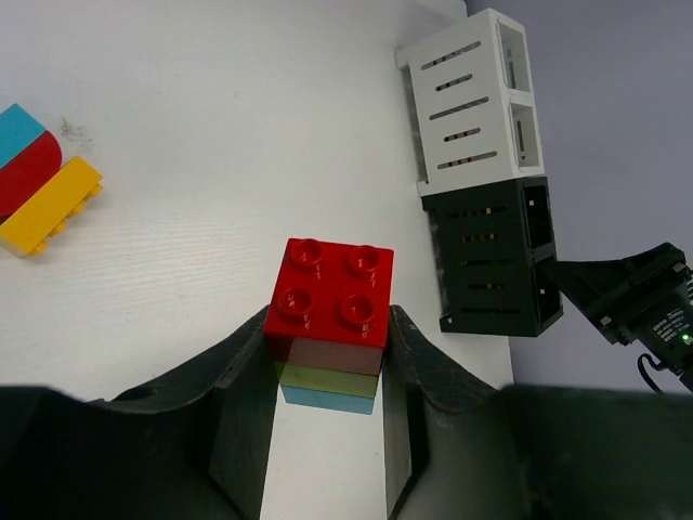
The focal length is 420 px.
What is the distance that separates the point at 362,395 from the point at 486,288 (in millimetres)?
421

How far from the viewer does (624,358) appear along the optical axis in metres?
0.671

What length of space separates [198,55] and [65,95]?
0.113 meters

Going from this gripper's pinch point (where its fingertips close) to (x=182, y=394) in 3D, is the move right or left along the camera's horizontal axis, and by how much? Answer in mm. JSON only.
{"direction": "left", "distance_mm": 22}

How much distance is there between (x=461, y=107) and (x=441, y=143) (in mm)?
47

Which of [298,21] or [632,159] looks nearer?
[298,21]

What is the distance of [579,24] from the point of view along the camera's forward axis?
0.636 m

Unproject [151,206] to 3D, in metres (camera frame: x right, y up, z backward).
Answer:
(-0.142, 0.045, -0.312)

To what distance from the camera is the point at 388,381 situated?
11.0cm

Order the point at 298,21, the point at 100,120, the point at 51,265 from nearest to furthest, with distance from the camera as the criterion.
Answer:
the point at 51,265 < the point at 100,120 < the point at 298,21

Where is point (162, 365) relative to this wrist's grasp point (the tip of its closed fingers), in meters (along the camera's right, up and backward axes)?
(-0.127, -0.056, -0.162)

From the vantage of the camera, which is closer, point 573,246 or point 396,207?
point 396,207

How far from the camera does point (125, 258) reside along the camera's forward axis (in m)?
0.297

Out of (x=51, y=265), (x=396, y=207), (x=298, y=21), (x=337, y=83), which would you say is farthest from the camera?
(x=396, y=207)

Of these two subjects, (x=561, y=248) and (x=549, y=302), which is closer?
(x=549, y=302)

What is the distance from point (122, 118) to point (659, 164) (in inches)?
26.83

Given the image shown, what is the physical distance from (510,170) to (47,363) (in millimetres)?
461

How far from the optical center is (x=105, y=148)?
0.292m

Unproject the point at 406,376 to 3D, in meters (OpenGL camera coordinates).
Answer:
(0.013, -0.022, -0.086)

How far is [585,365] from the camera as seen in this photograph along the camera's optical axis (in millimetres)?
712

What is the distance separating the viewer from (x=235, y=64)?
0.371 m

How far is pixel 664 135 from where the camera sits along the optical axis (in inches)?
23.20

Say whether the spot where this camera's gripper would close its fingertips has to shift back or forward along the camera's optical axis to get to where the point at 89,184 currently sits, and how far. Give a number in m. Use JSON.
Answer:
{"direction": "forward", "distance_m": 0.106}

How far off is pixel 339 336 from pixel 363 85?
0.445 m

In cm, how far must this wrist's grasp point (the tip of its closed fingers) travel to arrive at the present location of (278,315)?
3.4

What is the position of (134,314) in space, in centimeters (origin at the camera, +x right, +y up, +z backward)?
(-14.8, -3.4, -29.9)

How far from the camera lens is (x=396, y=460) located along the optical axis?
9.3cm
